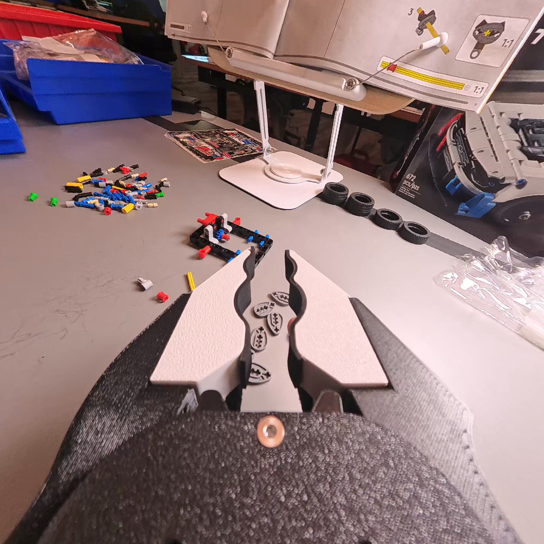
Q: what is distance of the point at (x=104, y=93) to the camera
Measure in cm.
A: Roughly 48.7cm from the viewpoint.
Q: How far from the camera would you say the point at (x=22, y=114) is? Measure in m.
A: The depth is 0.476m.
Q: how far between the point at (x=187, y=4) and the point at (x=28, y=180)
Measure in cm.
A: They're about 36.4cm apart.
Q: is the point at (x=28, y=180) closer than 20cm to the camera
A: Nope
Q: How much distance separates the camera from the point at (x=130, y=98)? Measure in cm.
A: The camera is 52.7cm from the point at (x=130, y=98).
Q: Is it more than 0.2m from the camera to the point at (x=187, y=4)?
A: Yep
